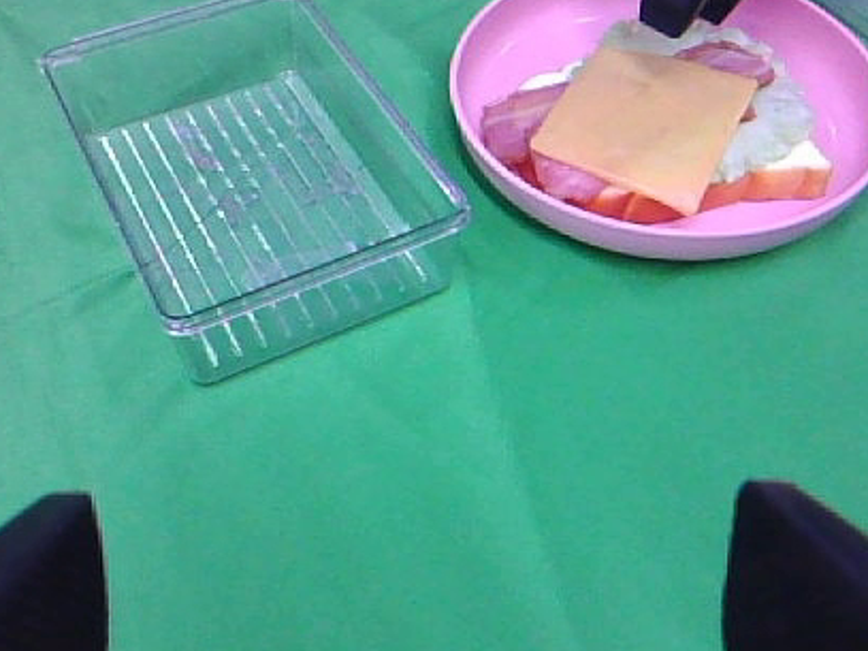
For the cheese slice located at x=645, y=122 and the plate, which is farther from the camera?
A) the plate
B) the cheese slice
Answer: A
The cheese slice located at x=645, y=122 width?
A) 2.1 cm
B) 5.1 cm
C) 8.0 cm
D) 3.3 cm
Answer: C
